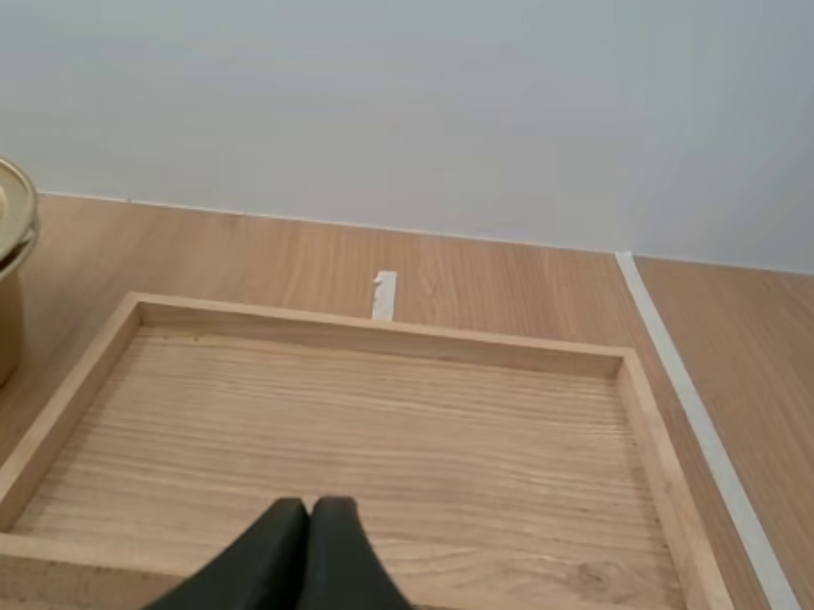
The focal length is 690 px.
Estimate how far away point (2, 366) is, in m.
0.312
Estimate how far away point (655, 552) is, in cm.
26.6
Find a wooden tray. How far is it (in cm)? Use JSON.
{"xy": [506, 463], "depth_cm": 29.8}
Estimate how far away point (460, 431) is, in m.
0.311
